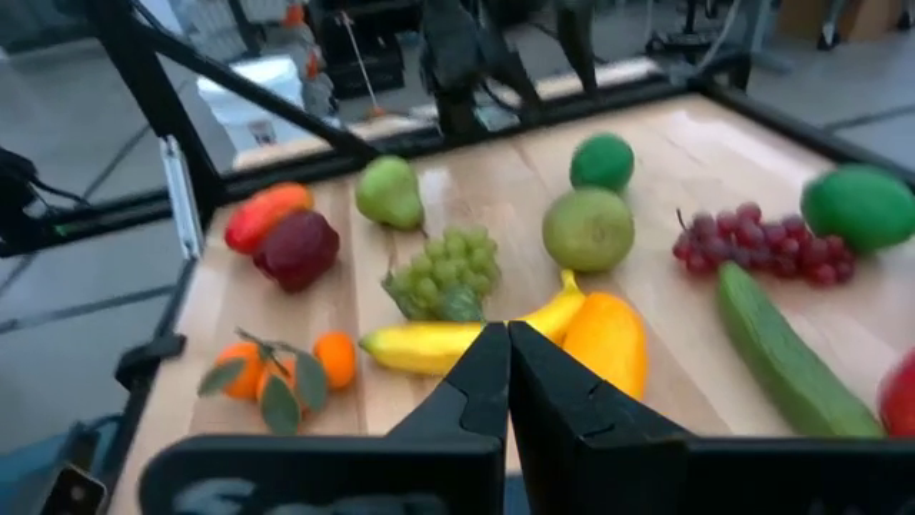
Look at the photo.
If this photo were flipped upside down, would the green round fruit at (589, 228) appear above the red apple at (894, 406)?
No.

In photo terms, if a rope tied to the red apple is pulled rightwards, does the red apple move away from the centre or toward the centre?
Away from the centre.

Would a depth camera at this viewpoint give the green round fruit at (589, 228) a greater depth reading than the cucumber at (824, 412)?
Yes.

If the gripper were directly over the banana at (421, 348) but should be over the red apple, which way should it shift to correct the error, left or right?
Right.

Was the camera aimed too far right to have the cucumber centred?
No.

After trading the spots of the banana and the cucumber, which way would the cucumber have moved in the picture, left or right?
Left.

